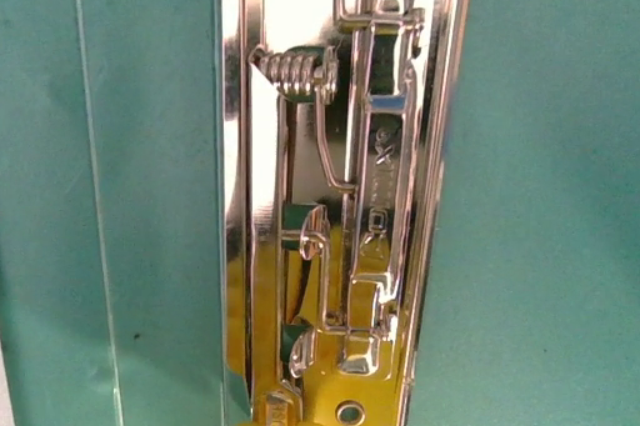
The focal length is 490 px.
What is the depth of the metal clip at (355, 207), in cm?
7.9
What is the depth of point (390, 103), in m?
0.072
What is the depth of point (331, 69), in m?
0.070
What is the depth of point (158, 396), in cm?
9.4
